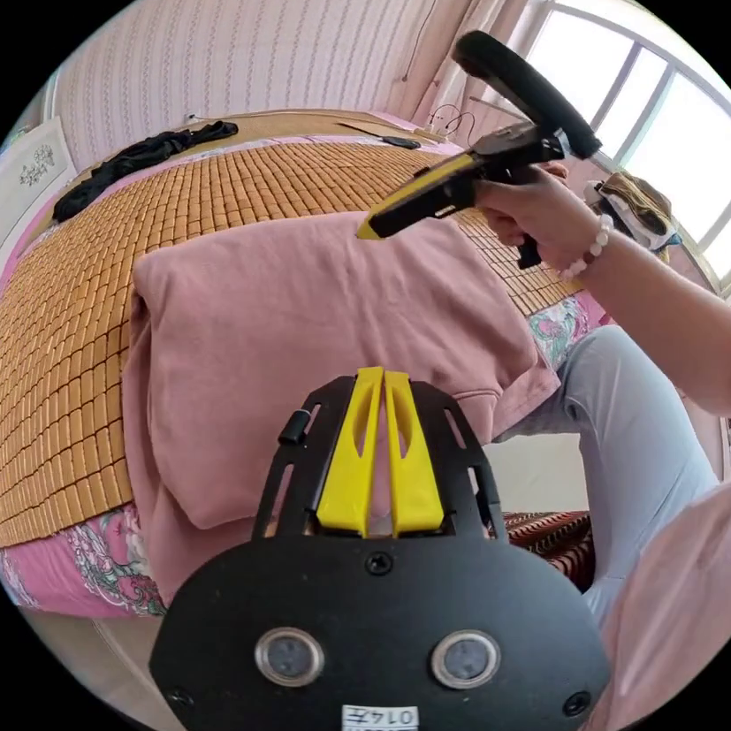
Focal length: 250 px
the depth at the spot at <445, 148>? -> 98.2 centimeters
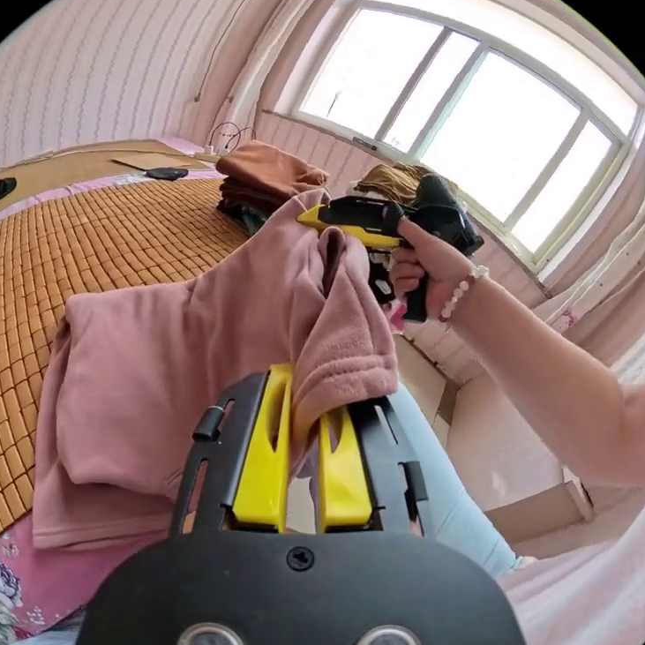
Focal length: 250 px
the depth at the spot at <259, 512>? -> 5.2 centimeters
